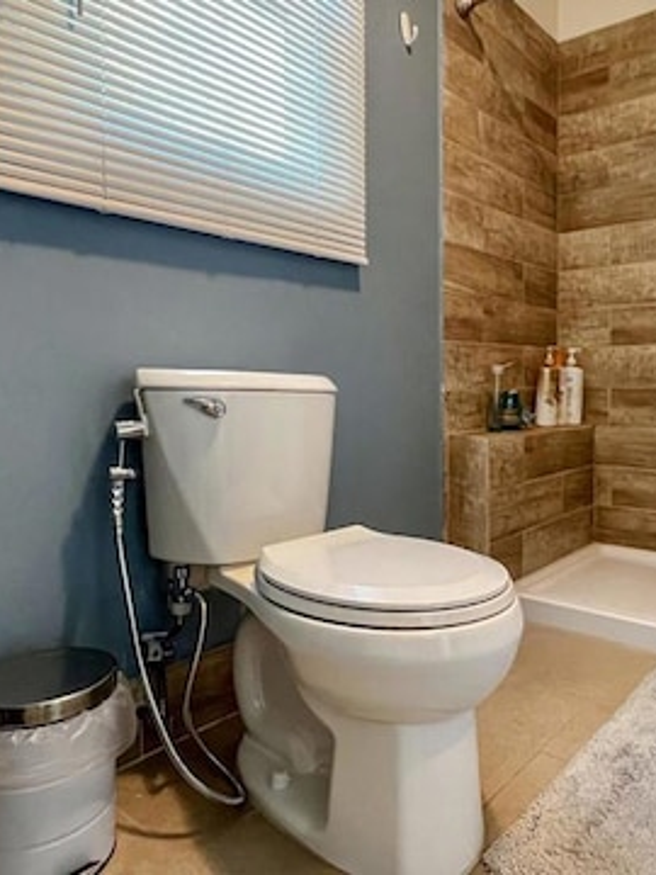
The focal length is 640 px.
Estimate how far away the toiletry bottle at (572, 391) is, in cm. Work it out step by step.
Endpoints: (572, 347), (570, 425)
Real size ~ 29.5 cm
Size in the image = sqrt((572 - 570)**2 + (425 - 347)**2) = 78 px
Depth = focal length * real size / size in the image = 640 * 29.5 / 78 = 242.1 cm
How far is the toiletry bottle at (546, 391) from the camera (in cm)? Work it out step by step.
Endpoints: (549, 346), (548, 426)
Real size ~ 30.0 cm
Size in the image = sqrt((549 - 548)**2 + (426 - 346)**2) = 80 px
Depth = focal length * real size / size in the image = 640 * 30.0 / 80 = 240.0 cm
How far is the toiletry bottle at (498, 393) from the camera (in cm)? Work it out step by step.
Endpoints: (499, 362), (496, 430)
Real size ~ 22.9 cm
Size in the image = sqrt((499 - 496)**2 + (430 - 362)**2) = 68 px
Depth = focal length * real size / size in the image = 640 * 22.9 / 68 = 215.5 cm
